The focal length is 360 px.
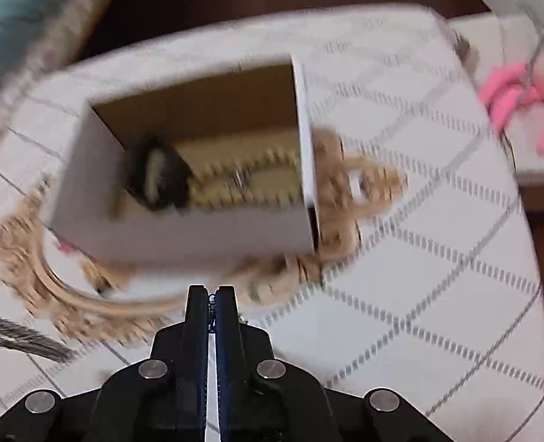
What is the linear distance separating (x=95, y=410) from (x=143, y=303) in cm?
19.6

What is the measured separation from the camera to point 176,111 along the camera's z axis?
27.6 cm

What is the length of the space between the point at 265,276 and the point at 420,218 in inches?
4.56

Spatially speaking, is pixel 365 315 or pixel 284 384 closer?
pixel 284 384

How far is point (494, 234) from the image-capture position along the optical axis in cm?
22.5

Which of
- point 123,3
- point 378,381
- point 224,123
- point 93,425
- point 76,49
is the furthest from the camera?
point 123,3

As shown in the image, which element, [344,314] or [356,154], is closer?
[344,314]

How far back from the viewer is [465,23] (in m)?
0.639

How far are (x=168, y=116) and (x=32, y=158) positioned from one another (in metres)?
0.202

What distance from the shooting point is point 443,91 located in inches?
11.32

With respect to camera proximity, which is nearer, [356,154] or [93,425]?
[93,425]

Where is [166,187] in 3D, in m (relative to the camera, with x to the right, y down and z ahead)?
(-0.077, -0.024, 0.258)

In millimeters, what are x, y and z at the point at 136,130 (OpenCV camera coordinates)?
(-115, -78, 292)

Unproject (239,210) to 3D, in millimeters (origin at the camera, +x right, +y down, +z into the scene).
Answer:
(-17, -5, 191)

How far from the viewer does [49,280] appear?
0.270m

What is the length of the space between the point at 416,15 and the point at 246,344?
399mm

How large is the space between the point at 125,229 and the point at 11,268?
7.09 inches

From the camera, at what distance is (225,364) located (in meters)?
0.085

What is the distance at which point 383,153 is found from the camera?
27.1 centimetres

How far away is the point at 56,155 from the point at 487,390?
0.442m

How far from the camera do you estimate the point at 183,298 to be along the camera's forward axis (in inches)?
9.67

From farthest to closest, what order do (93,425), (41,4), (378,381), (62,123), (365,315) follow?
(41,4), (62,123), (365,315), (378,381), (93,425)

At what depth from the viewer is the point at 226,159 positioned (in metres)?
0.291
